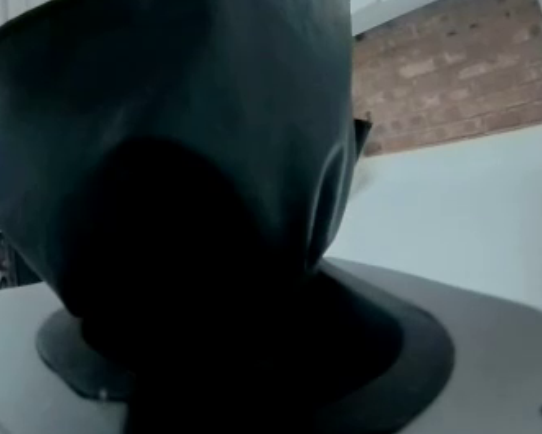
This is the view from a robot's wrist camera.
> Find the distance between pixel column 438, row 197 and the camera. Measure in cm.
Approximately 58.4 cm.
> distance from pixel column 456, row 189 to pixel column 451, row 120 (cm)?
Approximately 26.5 cm.
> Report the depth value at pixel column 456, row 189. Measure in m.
Approximately 0.573 m.
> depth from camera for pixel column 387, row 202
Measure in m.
Approximately 0.681 m.
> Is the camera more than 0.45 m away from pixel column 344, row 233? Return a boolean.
True
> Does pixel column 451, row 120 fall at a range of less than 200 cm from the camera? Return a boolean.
True
